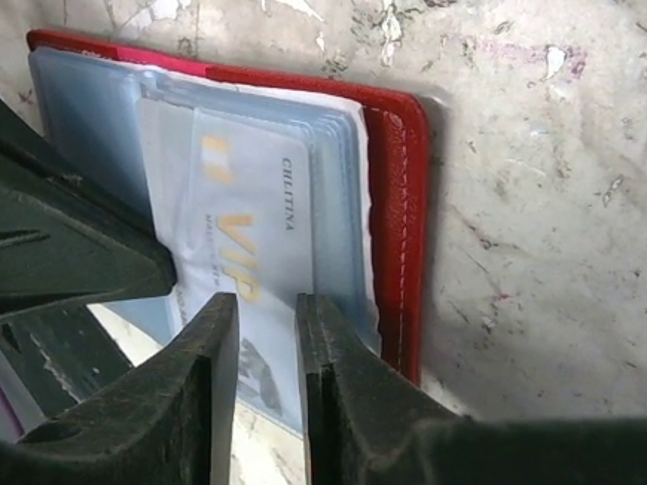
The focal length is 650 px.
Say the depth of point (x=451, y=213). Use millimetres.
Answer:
129 millimetres.
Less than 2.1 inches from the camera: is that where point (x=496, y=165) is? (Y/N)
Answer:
N
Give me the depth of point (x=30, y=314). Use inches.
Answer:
Roughly 7.2 inches from the viewpoint.
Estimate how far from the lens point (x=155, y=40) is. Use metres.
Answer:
It's roughly 0.178 metres from the lens.
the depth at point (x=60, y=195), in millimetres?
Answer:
169 millimetres.
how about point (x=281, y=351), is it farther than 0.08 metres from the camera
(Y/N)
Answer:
Y
